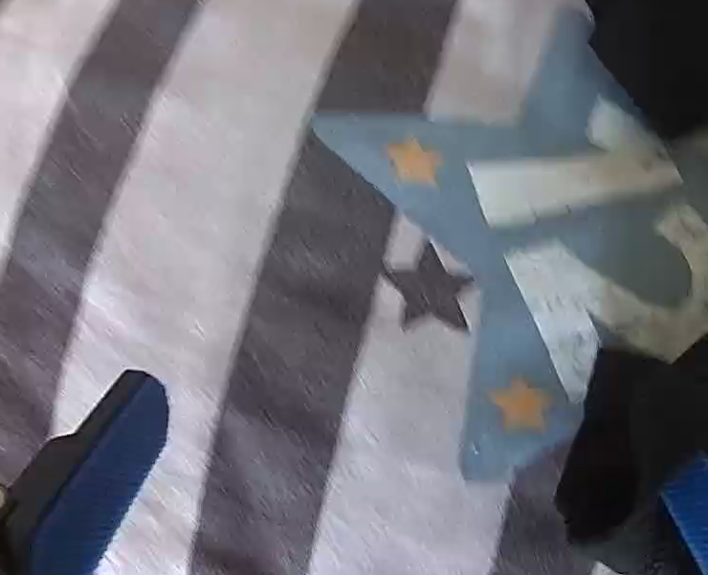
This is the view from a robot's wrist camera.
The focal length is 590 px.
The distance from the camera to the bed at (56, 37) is 0.246 m.
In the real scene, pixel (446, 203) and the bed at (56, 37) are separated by 0.208 m, point to point.
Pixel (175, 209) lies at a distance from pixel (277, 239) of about 0.046 m.
